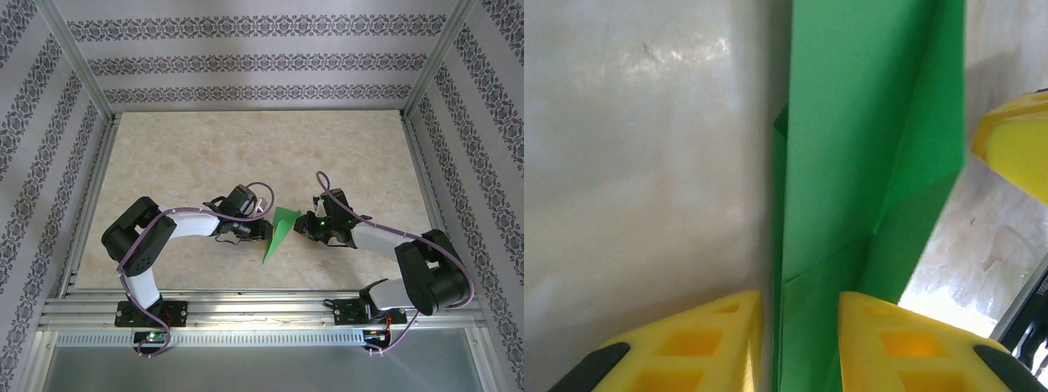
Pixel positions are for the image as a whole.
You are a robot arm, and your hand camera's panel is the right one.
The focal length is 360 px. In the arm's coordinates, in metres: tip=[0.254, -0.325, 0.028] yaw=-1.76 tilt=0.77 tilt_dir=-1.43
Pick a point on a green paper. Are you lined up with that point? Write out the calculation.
Green paper: pixel (864, 121)
Spot straight below the gripper: (773, 290)
Offset right in the image ≈ 0.033 m
Offset up in the image ≈ 0.047 m
Image right, in the arm's axes = (cos(yaw), sin(yaw)) = (cos(-1.76), sin(-1.76)) = (-0.188, -0.982)
Image up, in the arm's axes = (-sin(yaw), cos(yaw)) = (0.982, -0.188)
Move = offset right × image right + offset up × image up = 0.033 × (-0.188, -0.982) + 0.047 × (0.982, -0.188) = (0.040, -0.041) m
New position = tip + move = (0.254, -0.325) + (0.040, -0.041) = (0.294, -0.366) m
Length of the move = √(0.040² + (-0.041)²) = 0.057 m
Lined up (within 0.02 m)? 0.057 ≥ 0.02, so no
